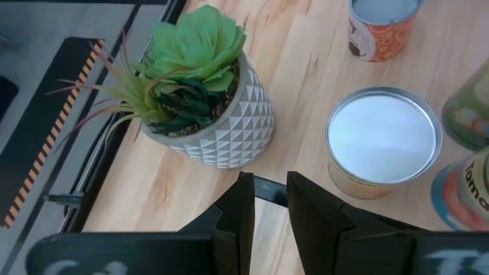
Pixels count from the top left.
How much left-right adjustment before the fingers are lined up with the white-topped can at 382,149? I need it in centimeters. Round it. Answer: The lateral shift required before the jaws line up with the white-topped can at 382,149 is 8 cm right.
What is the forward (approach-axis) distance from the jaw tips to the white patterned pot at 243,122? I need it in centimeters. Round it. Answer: To be level with the white patterned pot at 243,122, the gripper must still advance 14 cm.
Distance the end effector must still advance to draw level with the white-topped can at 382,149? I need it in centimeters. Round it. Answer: Counting only the direction the gripper points, the white-topped can at 382,149 is ahead of the jaw tips by 5 cm.
